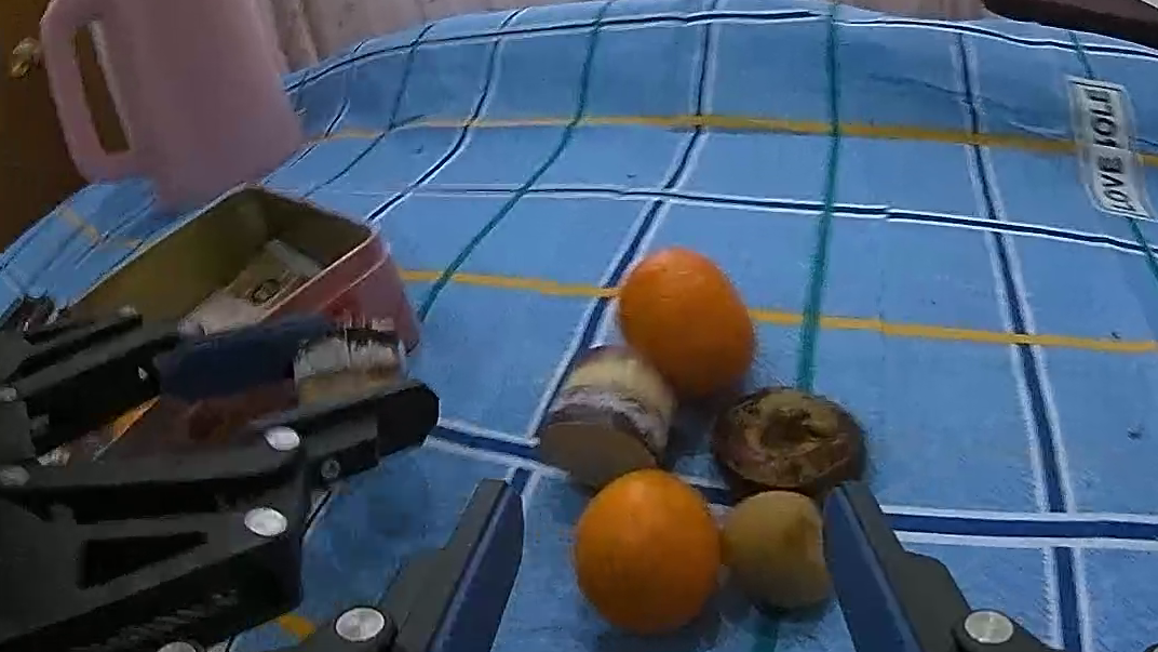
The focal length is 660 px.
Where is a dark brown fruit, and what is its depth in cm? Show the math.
Pixel: (790, 431)
Edges: (712, 442), (865, 442)
Apparent span = 865 - 712 = 153 px
Physical span: about 4.0 cm
Distance = focal length * physical span / apparent span = 660 * 4.0 / 153 = 17.3 cm
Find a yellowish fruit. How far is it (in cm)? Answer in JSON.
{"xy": [778, 548], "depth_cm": 13.9}
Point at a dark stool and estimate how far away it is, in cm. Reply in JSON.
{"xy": [1073, 7], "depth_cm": 145.2}
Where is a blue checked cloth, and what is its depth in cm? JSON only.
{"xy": [985, 335], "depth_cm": 21.0}
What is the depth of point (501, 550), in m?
0.101
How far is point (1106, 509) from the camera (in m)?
0.147
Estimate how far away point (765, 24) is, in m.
0.364
